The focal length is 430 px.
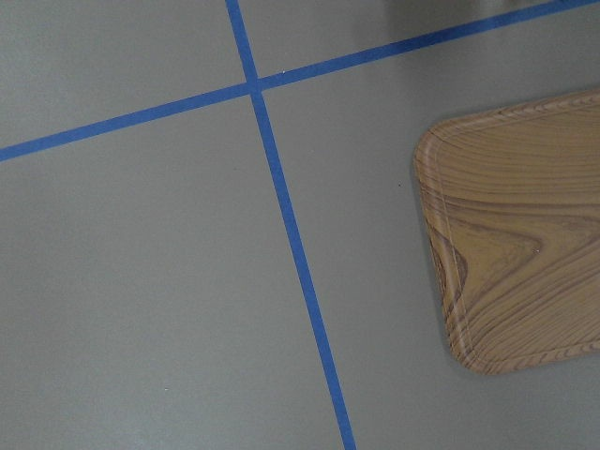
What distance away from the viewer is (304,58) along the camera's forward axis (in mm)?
360

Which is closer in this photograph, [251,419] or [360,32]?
[360,32]

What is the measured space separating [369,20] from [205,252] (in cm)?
23.7

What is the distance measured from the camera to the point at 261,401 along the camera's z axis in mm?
383

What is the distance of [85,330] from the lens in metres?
0.377

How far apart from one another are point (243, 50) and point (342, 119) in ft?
0.327

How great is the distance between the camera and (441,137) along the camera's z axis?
35.2 centimetres

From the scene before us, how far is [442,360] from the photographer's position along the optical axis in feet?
1.248

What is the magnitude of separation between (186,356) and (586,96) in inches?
15.65

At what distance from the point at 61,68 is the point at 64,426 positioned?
0.309m

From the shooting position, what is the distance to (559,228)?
0.356 meters

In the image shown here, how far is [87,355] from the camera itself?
1.244 ft

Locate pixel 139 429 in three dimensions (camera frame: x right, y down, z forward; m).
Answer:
(-0.142, 0.180, 0.385)

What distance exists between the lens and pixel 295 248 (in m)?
0.372

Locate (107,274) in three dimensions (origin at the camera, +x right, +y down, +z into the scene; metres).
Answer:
(-0.165, 0.041, 0.374)

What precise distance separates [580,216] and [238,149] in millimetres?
287

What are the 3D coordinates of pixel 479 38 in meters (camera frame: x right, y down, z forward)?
(0.148, -0.155, 0.358)

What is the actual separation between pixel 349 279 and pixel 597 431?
0.865 ft

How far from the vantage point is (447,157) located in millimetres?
352

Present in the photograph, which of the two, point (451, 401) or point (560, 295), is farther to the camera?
point (451, 401)
